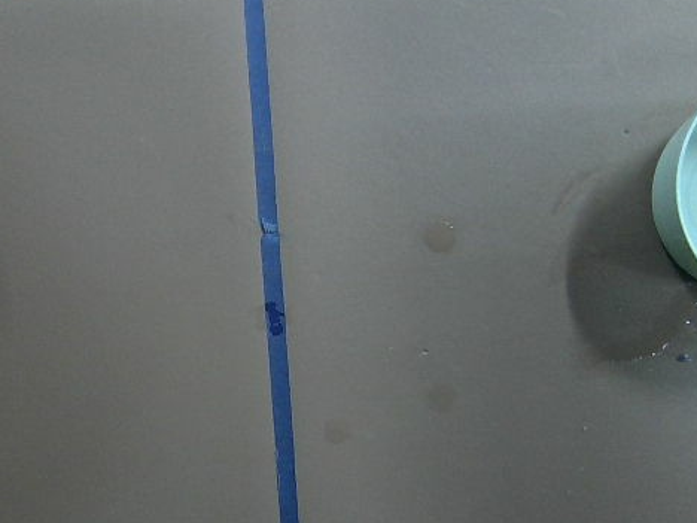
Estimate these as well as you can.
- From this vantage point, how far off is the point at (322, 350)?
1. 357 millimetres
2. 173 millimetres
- 1. 357 millimetres
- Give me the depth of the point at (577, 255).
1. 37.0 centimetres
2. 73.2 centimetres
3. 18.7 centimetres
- 1. 37.0 centimetres
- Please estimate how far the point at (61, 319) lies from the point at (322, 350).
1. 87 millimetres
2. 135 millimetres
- 2. 135 millimetres
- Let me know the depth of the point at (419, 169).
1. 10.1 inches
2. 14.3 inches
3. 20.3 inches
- 2. 14.3 inches
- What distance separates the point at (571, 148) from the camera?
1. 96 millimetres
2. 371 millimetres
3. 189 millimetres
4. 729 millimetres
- 2. 371 millimetres
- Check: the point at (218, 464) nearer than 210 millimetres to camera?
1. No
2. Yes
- 1. No
